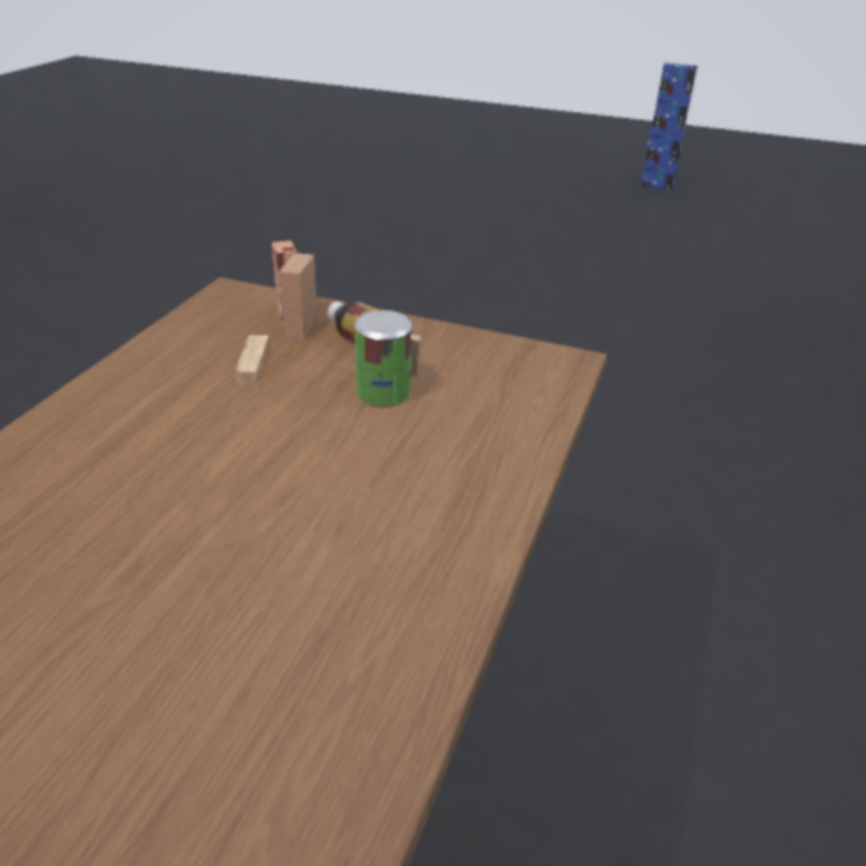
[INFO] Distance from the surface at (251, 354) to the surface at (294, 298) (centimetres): 11
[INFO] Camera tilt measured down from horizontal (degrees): 35
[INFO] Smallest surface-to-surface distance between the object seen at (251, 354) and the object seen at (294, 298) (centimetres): 3
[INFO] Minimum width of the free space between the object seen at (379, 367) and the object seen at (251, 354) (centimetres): 14
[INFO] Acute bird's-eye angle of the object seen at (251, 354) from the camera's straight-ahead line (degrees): 2
